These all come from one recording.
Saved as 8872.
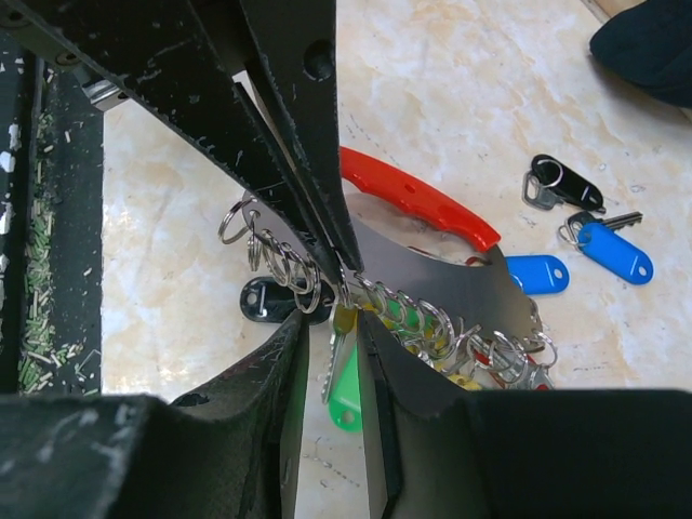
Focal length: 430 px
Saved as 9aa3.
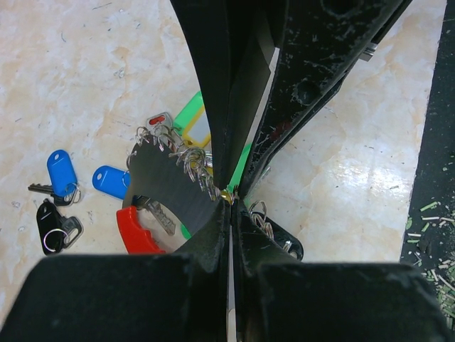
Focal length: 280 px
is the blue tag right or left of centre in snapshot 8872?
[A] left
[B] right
[B]
